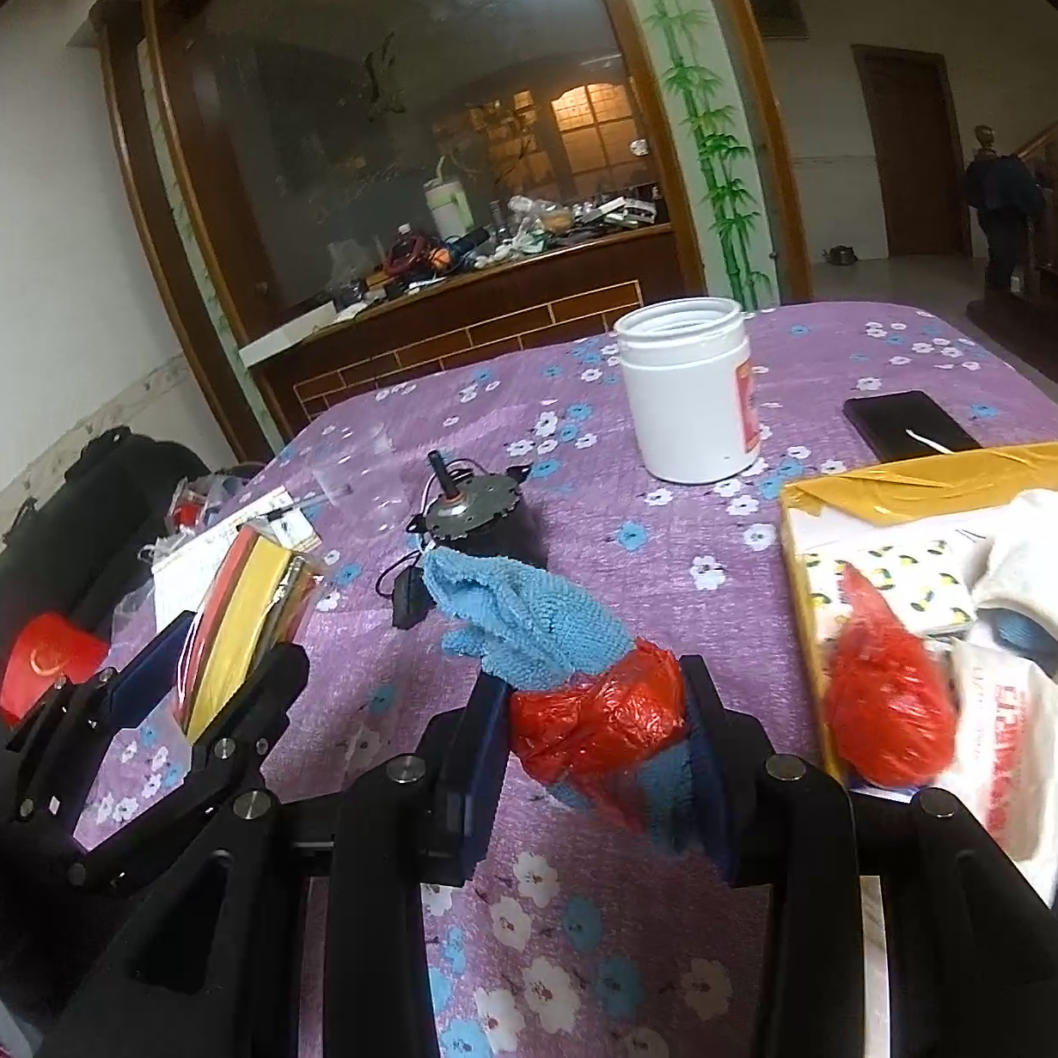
For the white jar seen at (683, 353), the width is 8 cm.
A straight line from the white jar seen at (683, 353) to the yellow box seen at (898, 493) would be 15 cm long.
The distance from the camera to the white jar seen at (683, 353) is 30 cm.
